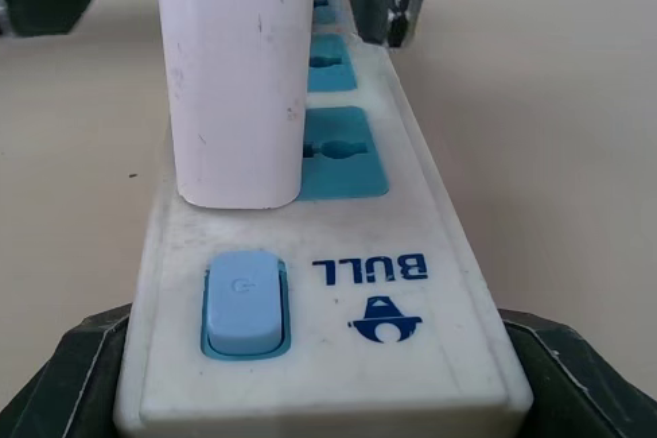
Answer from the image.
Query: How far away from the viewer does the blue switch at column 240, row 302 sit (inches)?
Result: Its depth is about 3.0 inches.
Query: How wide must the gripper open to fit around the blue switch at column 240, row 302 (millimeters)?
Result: 12 millimeters or so.
